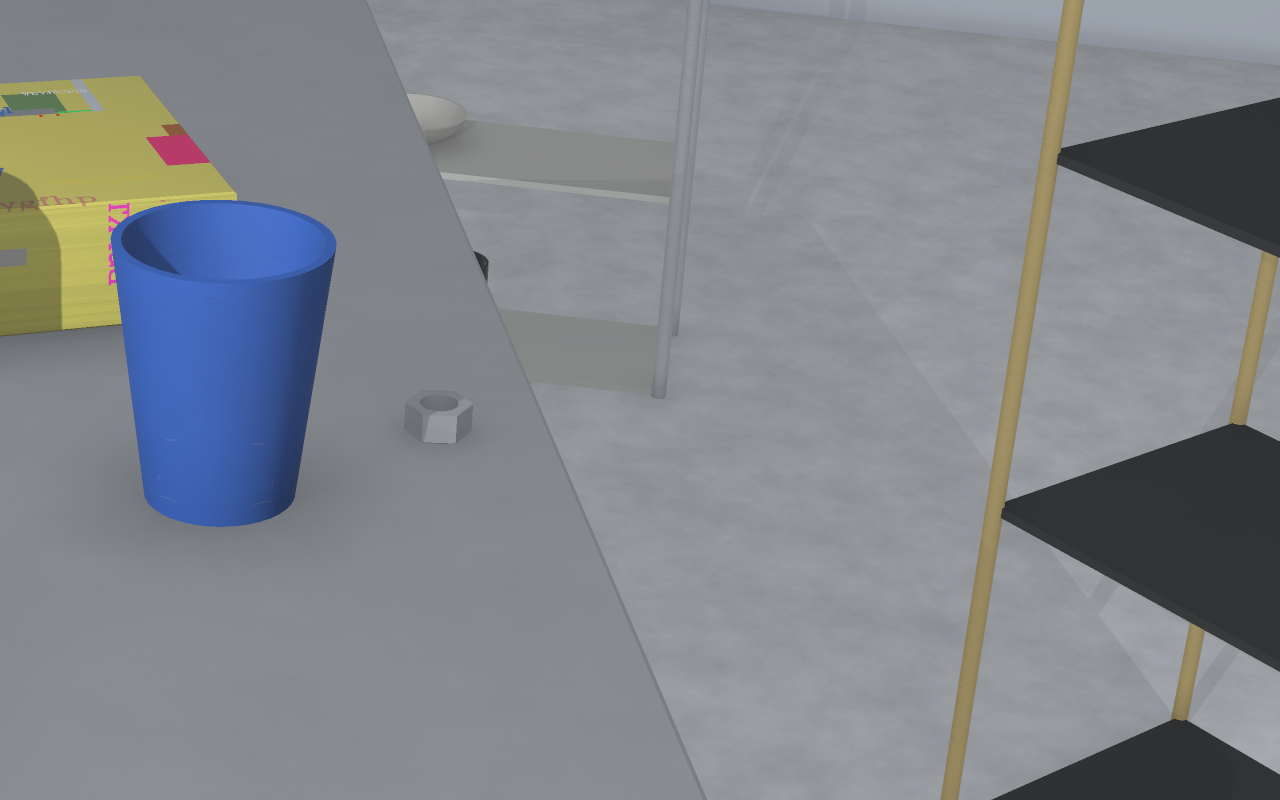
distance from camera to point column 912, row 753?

Point column 912, row 753 lies at roughly 7ft from the camera.

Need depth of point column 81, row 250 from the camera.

Point column 81, row 250 sits 3ft from the camera.

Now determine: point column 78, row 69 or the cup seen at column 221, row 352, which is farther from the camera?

Of the two, point column 78, row 69 and the cup seen at column 221, row 352, the farther is point column 78, row 69.

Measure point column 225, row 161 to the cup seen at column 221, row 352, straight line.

The Euclidean distance from point column 225, row 161 to the cup seen at column 221, row 352 measures 1ft.

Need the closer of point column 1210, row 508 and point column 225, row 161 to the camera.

Of point column 1210, row 508 and point column 225, row 161, the lower depth value goes to point column 225, row 161.

